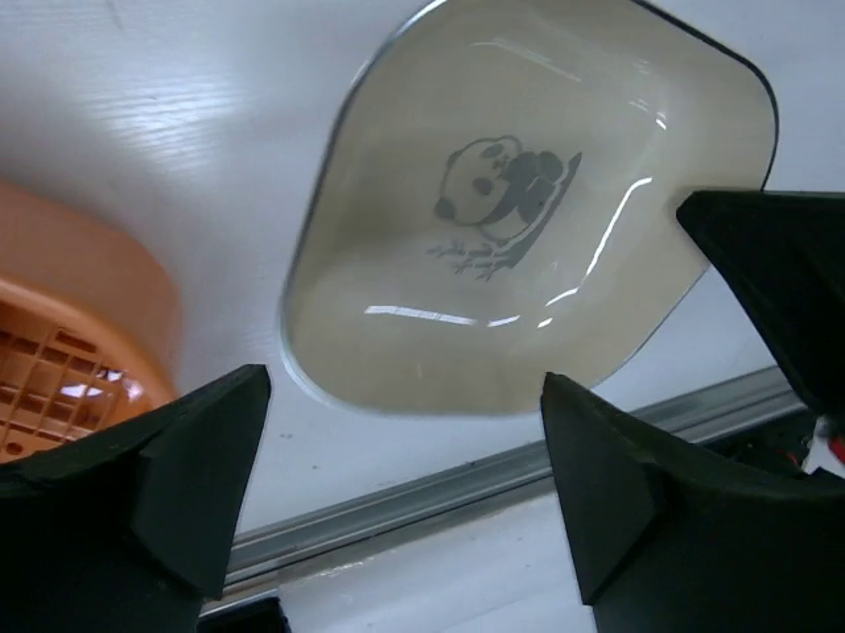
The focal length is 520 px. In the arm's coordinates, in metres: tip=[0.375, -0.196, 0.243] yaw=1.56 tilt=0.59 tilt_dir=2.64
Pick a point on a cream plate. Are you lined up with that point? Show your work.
Cream plate: at (491, 243)
Going straight down, the gripper lands at: (375, 333)
Offset right in the image ≈ 0.046 m
Offset up in the image ≈ 0.026 m
Image right, in the arm's axes = (cos(yaw), sin(yaw)) = (cos(1.56), sin(1.56)) = (0.011, 1.000)
Image up, in the arm's axes = (-sin(yaw), cos(yaw)) = (-1.000, 0.011)
Move = offset right × image right + offset up × image up = 0.046 × (0.011, 1.000) + 0.026 × (-1.000, 0.011) = (-0.025, 0.046) m
Target = tip + move = (0.375, -0.196) + (-0.025, 0.046) = (0.350, -0.150) m
Length of the move = √((-0.025)² + 0.046²) = 0.052 m
Lined up (within 0.02 m)? 0.052 ≥ 0.02, so no
